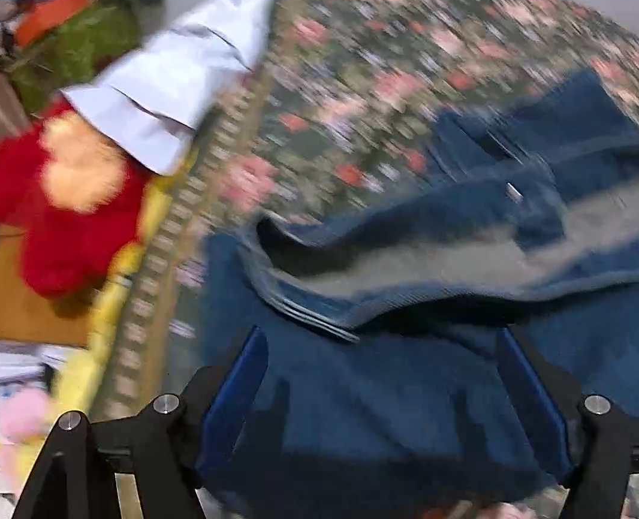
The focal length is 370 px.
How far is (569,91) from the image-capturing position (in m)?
0.228

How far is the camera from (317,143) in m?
0.322

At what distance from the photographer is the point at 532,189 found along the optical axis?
9.13 inches

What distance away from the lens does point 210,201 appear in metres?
0.291

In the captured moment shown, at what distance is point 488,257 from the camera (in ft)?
0.781

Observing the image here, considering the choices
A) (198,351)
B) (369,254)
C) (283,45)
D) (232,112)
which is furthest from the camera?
(283,45)

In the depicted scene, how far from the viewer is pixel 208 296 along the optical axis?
0.225m

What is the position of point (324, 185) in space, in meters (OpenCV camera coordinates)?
(0.004, -0.060, 0.298)

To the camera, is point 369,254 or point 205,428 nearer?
point 205,428

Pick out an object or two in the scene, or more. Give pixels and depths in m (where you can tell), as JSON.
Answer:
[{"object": "white cloth", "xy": [183, 88], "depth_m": 0.407}, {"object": "red plush toy", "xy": [63, 202]}, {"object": "floral bedspread", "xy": [380, 46], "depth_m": 0.409}, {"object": "blue denim jacket", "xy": [440, 340]}]

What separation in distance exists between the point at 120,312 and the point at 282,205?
15.3 cm

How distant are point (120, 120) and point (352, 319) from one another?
371 mm

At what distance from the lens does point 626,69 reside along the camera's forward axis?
0.295 meters

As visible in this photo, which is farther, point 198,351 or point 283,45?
point 283,45

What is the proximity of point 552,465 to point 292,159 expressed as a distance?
29.8 cm

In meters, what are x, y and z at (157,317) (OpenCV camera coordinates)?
(-0.110, 0.039, 0.229)

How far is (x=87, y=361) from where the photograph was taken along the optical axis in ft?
0.760

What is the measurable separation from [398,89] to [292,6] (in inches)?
10.07
